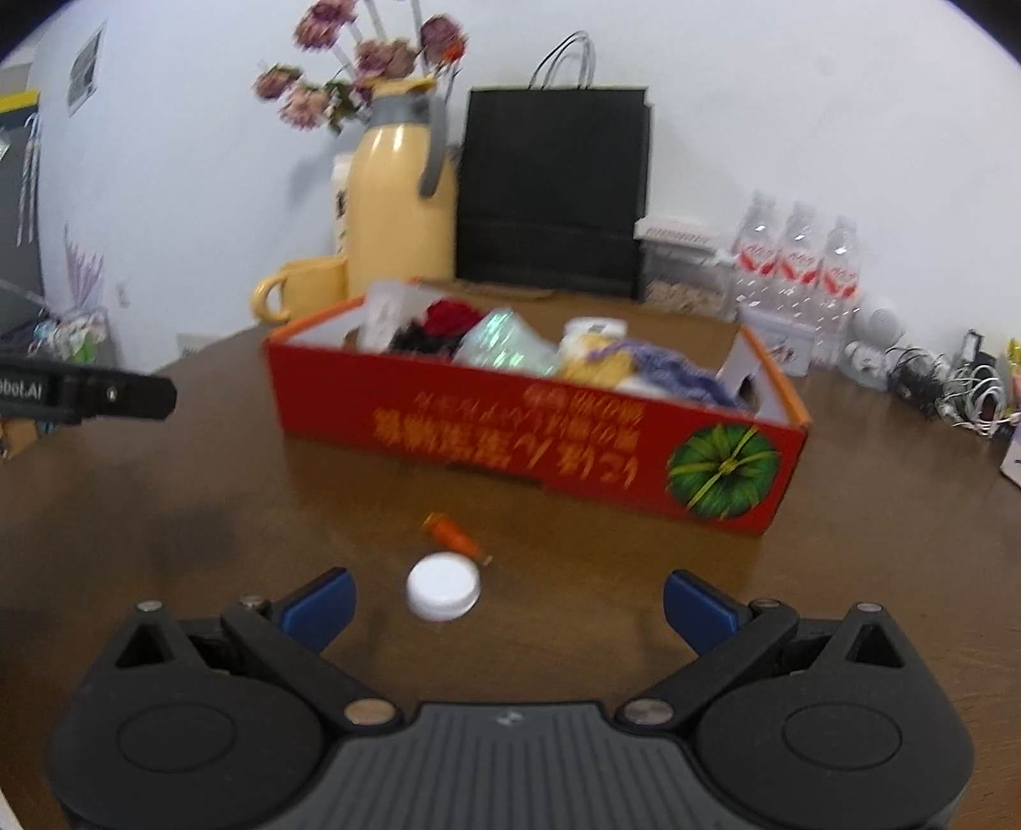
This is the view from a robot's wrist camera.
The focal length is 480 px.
Tell me which way the red cardboard box at <678, 459> should move sideways to be centred in the frame. Left.
Relative to the white cap at <445, 586>, tell me if the red cardboard box at <678, 459> is right or left in the image. Right.
Can you tell me if the white cap at <445, 586> is too wide for a gripper that opens to 20 mm? Yes.
which way does the red cardboard box at <678, 459> move in the image to get to the white cap at <445, 586>, up or down? Down.
